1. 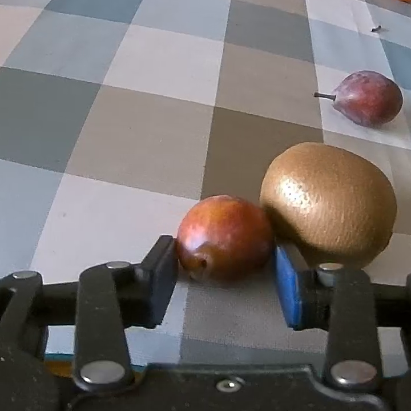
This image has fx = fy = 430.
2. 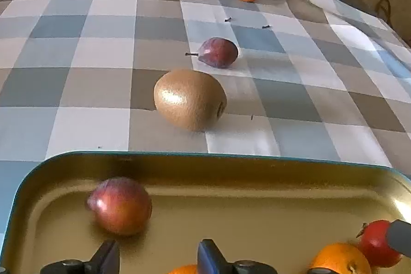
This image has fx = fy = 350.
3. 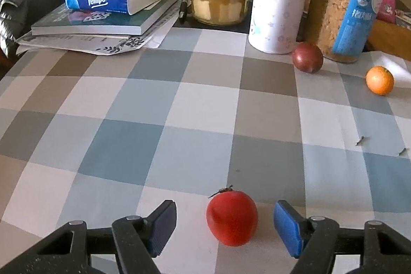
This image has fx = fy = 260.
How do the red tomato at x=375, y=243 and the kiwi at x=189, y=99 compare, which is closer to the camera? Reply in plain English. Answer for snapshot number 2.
The red tomato is closer to the camera.
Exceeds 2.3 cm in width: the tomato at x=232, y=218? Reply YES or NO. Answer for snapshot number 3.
YES
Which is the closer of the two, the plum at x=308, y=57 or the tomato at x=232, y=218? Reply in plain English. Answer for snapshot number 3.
Looks like the tomato.
